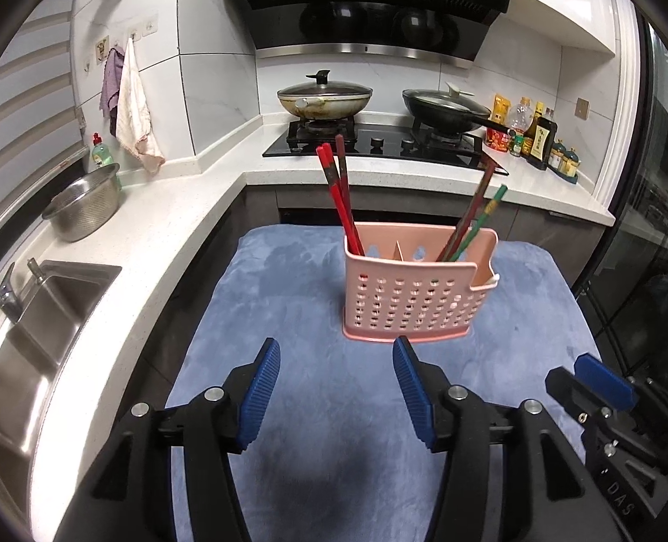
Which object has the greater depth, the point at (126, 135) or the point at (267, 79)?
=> The point at (267, 79), I'd say.
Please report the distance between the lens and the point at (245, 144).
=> 32.3 inches from the camera.
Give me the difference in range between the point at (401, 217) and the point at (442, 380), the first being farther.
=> About 25.0 inches.
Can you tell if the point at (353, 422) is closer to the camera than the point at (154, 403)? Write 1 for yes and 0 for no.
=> 1
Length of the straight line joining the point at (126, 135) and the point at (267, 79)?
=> Estimated: 27.1 inches.
